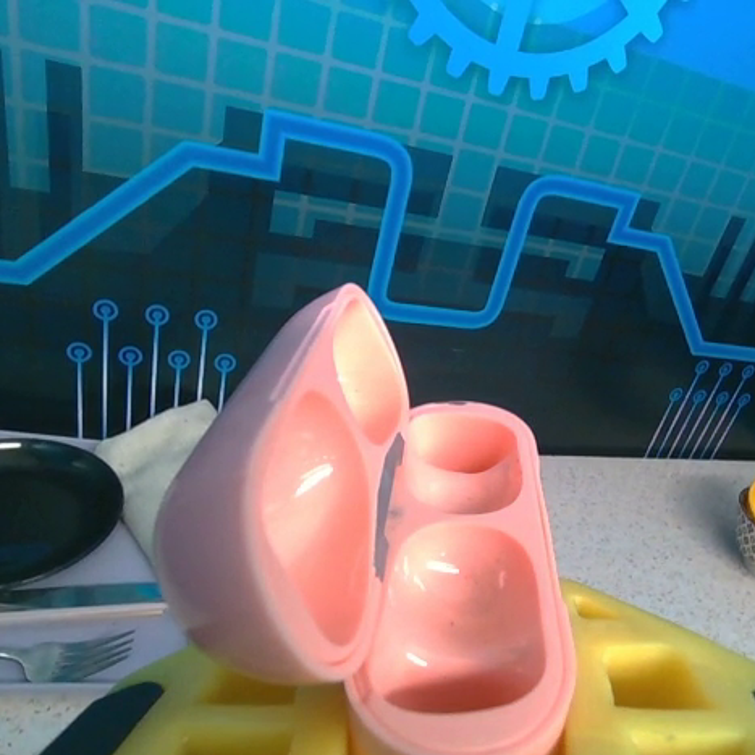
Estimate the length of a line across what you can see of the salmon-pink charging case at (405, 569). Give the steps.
Actual span: about 4.3 cm
Edge pixels: (218, 418), (568, 700)
Apparent span = sqrt((568 - 218)^2 + (700 - 418)^2) = 449 px
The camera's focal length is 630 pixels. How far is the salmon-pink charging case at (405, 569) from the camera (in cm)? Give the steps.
Distance = focal length * actual span / apparent span = 630 * 4.3 / 449 = 6.0 cm
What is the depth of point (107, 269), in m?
0.472
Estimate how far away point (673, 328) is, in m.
0.680
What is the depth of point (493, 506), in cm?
8.2
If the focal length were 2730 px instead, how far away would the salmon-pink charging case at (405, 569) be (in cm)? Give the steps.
Distance = focal length * actual span / apparent span = 2730 * 4.3 / 449 = 26.1 cm
